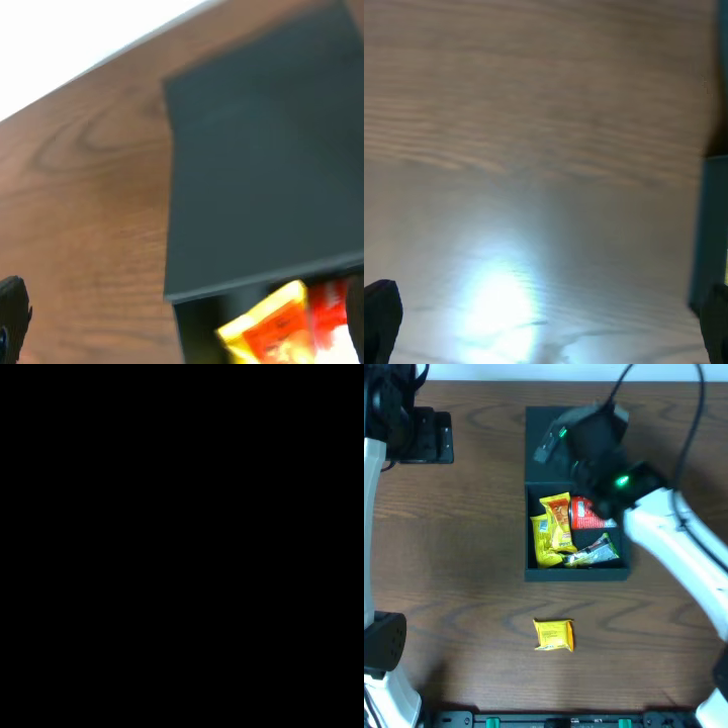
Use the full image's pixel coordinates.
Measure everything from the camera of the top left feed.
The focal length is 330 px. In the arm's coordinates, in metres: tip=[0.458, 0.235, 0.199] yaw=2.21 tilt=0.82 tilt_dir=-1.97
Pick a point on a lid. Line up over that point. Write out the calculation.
Lid: pixel (306, 152)
Going straight down, the gripper lands at: (279, 282)
Offset right in the image ≈ 0.017 m
Offset up in the image ≈ 0.092 m
Image right, in the arm's axes = (cos(yaw), sin(yaw)) = (cos(2.21), sin(2.21)) = (-0.597, 0.803)
Image up, in the arm's axes = (-sin(yaw), cos(yaw)) = (-0.803, -0.597)
Move = offset right × image right + offset up × image up = 0.017 × (-0.597, 0.803) + 0.092 × (-0.803, -0.597) = (-0.084, -0.041) m
Goal = tip + move = (0.458, 0.235) + (-0.084, -0.041) = (0.374, 0.194) m
Distance to move = √((-0.084)² + (-0.041)²) = 0.093 m
Lined up to begin with (within 0.02 m)? 0.093 ≥ 0.02, so no
